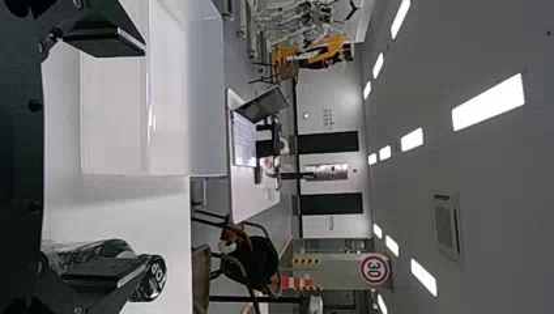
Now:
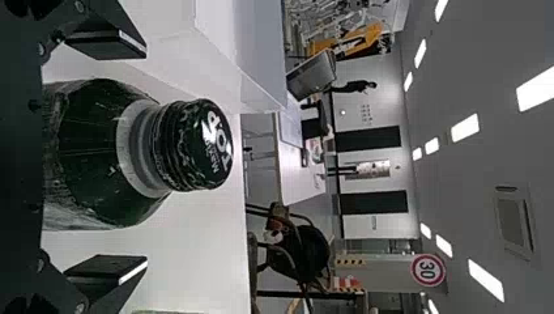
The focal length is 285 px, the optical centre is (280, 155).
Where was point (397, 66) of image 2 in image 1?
[358, 73]
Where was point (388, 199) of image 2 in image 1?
[345, 200]
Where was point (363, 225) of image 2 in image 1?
[321, 225]
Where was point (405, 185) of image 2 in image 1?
[361, 187]
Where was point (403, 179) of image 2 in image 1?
[359, 182]
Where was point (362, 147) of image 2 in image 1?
[323, 150]
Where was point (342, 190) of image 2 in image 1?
[303, 191]
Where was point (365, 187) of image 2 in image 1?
[324, 189]
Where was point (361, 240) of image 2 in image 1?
[318, 239]
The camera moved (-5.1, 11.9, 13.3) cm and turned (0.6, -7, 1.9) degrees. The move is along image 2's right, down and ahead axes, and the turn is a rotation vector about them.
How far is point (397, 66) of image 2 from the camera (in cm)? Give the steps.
Same point in image 1: (358, 73)
Lens distortion: small
Corrected for the turn = (358, 73) rotated by (-0.6, 7, -1.9) degrees = (394, 70)
Disparity in y = 70 - 66 = 4 px, too small to triangulate
Depth by eye ≈ 708.1 cm
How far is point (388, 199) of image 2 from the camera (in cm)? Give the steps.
Same point in image 1: (345, 200)
Lens distortion: small
Corrected for the turn = (345, 200) rotated by (-0.6, 7, -1.9) degrees = (385, 202)
Disparity in x = 385 - 388 = -3 px, too small to triangulate
Depth by eye ≈ 718.8 cm
